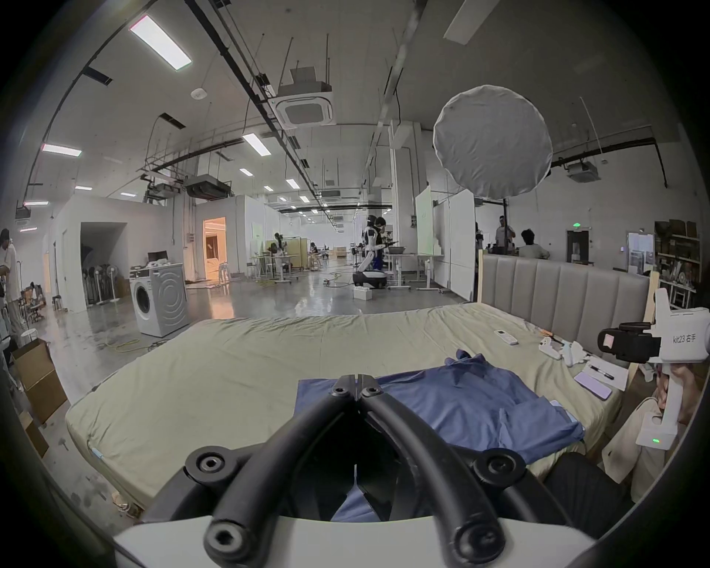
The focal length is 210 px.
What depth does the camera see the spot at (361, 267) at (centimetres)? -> about 440.6 centimetres
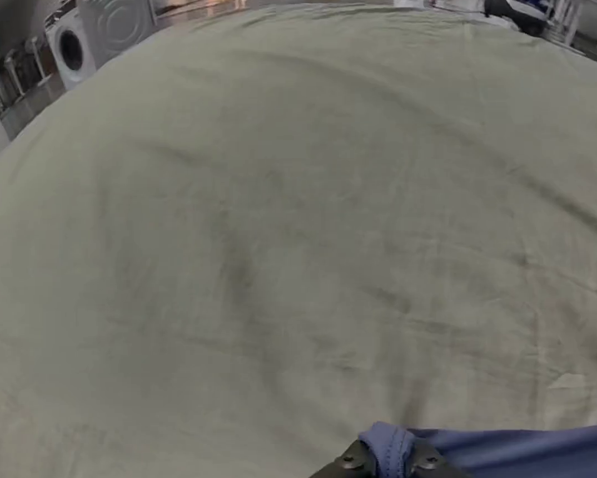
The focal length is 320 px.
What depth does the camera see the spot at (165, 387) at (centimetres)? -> about 12.1 centimetres
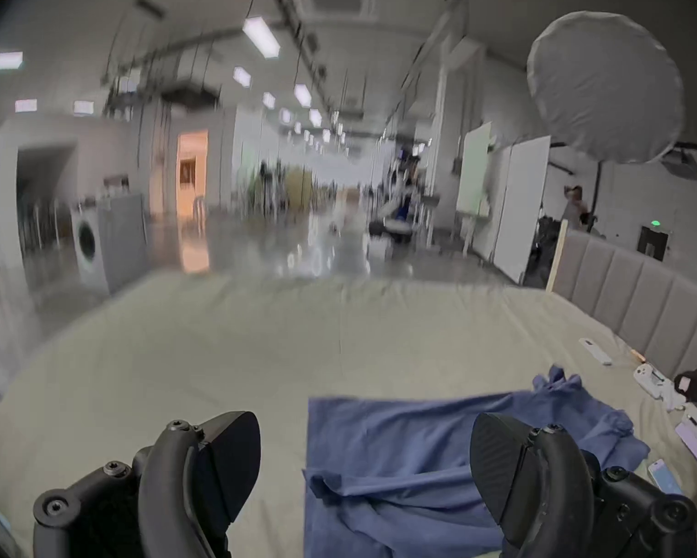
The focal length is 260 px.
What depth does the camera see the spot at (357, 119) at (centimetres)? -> about 647.3 centimetres
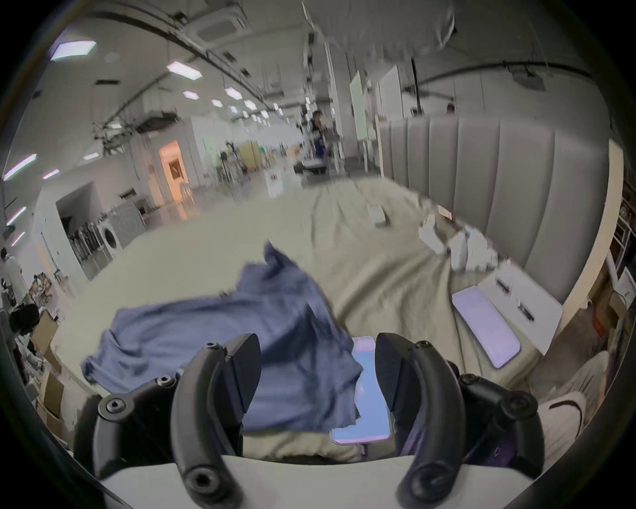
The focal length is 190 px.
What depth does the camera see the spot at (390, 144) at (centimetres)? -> about 84.2 centimetres
